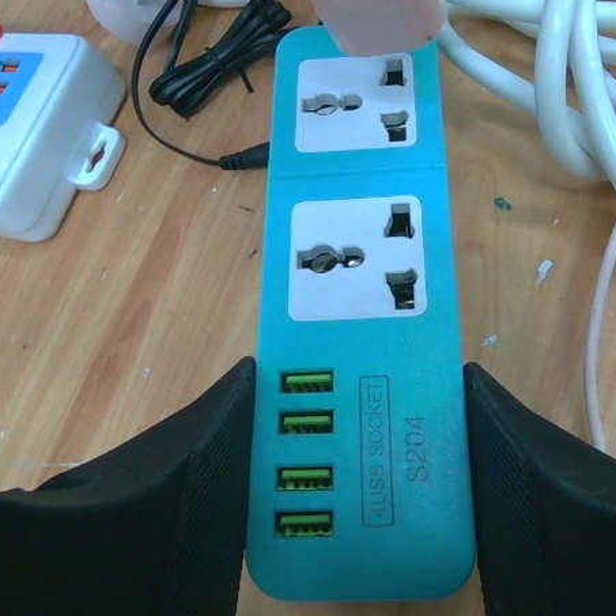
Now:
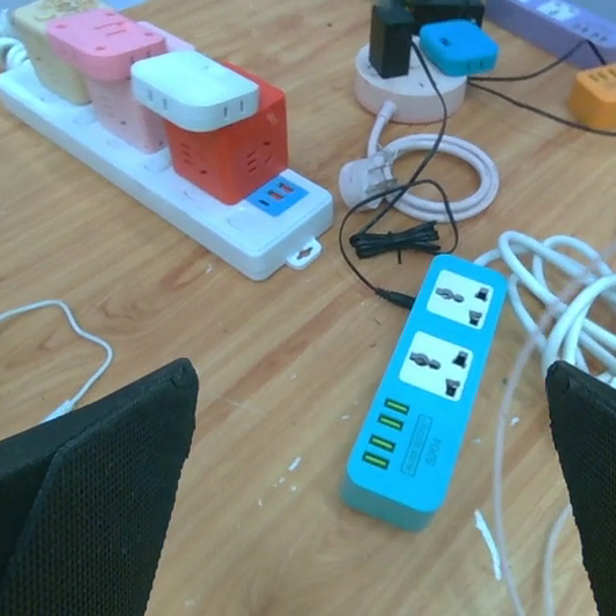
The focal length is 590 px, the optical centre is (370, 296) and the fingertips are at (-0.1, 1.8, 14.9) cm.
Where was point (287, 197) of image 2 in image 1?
[14, 81]
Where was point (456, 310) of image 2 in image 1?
[355, 128]
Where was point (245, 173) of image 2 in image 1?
out of view
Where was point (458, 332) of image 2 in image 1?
[375, 168]
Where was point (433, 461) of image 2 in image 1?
[421, 471]
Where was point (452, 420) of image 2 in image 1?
[428, 359]
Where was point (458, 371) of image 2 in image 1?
[405, 248]
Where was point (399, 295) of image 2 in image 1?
[256, 150]
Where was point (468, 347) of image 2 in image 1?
[405, 190]
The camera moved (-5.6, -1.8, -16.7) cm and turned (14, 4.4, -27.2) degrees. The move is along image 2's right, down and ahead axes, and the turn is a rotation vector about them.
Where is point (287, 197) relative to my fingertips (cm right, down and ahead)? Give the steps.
Same point in image 1: (14, 81)
Lens distortion: small
Corrected for the turn = (14, 81) rotated by (-14, -4.4, 27.2) degrees = (87, 84)
Parallax in x = 87 − 287 = -200 px
Pixels from centre = 87 − 370 = -283 px
Depth = (focal length × move right − pixels from centre × move ahead) ÷ parallax = (590 × (-5.6) − (-283) × (-16.7)) ÷ (-200) = (-3304 − 4726.1) ÷ (-200) = -8030.1 ÷ (-200) = 40.2 cm
Right of the camera = (x − centre x) × depth ÷ focal length = (287 − 370) × 40.2 ÷ 590 = -5.7 cm
Down from the camera = (y − centre y) × depth ÷ focal length = (197 − 296) × 40.2 ÷ 590 = -6.7 cm
Offset = (right, down, depth) − fingertips = (-5.7, -6.7, 40.2) − (-0.1, 1.8, 14.9) = (-5.6, -8.5, 25.3) cm
Would the fingertips close on that exact spot? no
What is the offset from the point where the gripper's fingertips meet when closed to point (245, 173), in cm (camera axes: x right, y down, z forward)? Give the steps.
Same point in image 1: out of view, so can't triangulate
Depth by eye ≈ 38.2 cm
Right of the camera = (x − centre x) × depth ÷ focal length = (245 − 370) × 38.2 ÷ 590 = -8.1 cm
Down from the camera = (y − centre y) × depth ÷ focal length = (173 − 296) × 38.2 ÷ 590 = -8.0 cm
Offset = (right, down, depth) − fingertips = (-8.1, -8.0, 38.2) − (-0.1, 1.8, 14.9) = (-8.0, -9.8, 23.3) cm
Would the fingertips close on that exact spot? no
